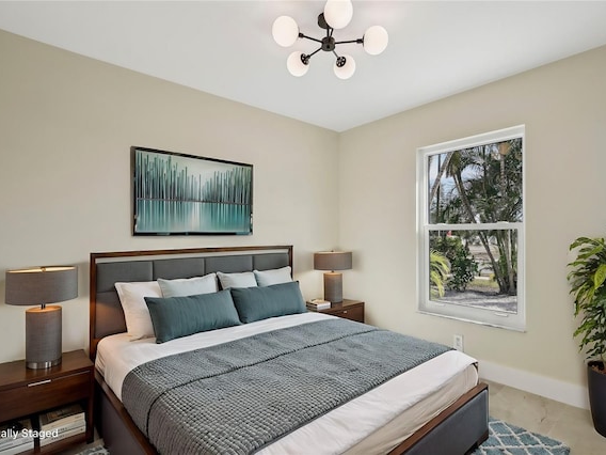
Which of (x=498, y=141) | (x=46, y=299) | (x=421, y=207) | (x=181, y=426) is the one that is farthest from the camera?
(x=421, y=207)

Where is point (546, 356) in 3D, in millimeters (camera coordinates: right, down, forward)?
(1948, 1028, 2776)

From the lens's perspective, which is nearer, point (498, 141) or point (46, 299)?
point (46, 299)

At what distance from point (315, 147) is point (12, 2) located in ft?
9.61

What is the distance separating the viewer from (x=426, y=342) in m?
2.46

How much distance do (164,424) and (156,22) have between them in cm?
230

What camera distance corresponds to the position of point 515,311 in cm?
305

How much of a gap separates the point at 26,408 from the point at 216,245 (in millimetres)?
1783

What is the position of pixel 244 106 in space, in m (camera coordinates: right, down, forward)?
(-0.60, -1.25, 3.59)

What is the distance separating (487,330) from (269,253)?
7.26 feet

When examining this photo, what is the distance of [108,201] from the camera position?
2.73 m

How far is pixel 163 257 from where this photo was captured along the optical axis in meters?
3.01

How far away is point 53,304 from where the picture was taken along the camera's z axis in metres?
2.44

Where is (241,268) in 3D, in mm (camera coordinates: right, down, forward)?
(-613, 411, 3459)

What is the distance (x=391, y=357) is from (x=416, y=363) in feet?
0.50

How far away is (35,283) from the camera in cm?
207

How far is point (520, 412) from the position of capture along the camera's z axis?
2556 millimetres

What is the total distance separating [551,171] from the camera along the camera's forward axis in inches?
109

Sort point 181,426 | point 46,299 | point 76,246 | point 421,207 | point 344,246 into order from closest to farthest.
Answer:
point 181,426 → point 46,299 → point 76,246 → point 421,207 → point 344,246

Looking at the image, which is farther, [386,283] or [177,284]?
[386,283]

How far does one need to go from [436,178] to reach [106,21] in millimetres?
3155

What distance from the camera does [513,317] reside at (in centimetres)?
305

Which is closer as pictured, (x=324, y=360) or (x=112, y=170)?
(x=324, y=360)
